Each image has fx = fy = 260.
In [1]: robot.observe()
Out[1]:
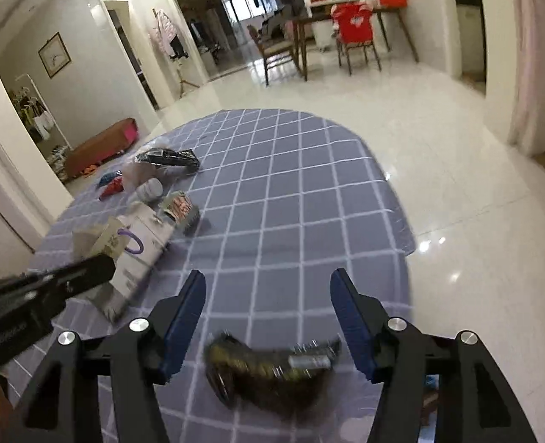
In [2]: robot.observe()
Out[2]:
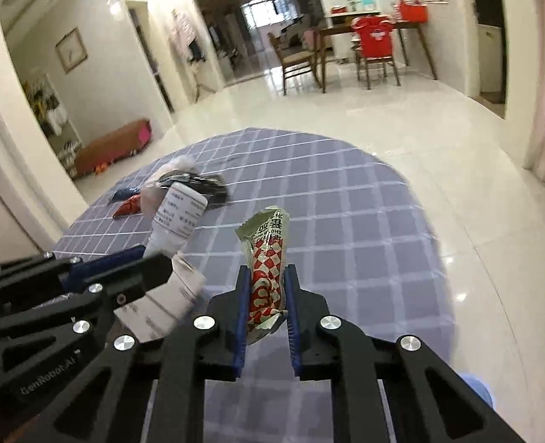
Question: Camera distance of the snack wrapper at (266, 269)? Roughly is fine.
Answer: The snack wrapper at (266, 269) is at a depth of 5 inches.

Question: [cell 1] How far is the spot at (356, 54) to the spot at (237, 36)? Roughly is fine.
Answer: The spot at (356, 54) and the spot at (237, 36) are 106 inches apart.

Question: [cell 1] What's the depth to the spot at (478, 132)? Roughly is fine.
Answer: Relative to the camera, the spot at (478, 132) sits at a depth of 48 inches.

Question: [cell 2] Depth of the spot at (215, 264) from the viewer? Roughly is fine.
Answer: From where the picture was taken, the spot at (215, 264) is about 9 inches away.

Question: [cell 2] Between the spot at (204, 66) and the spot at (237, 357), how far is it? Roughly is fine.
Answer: A string stretched from the spot at (237, 357) to the spot at (204, 66) would measure 175 inches.

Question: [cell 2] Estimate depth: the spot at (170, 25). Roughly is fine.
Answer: The distance between the lens and the spot at (170, 25) is 117 inches.

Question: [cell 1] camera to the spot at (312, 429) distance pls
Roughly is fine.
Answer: From the lens, the spot at (312, 429) is about 4 inches away.

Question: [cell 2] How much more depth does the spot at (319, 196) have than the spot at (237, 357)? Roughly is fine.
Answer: From the camera, the spot at (319, 196) is more distant than the spot at (237, 357) by 7 inches.

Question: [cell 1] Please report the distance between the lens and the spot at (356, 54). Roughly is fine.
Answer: The photo places the spot at (356, 54) at a depth of 106 inches.

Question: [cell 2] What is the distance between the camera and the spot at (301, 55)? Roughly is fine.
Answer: Measured from the camera, the spot at (301, 55) is 97 inches away.

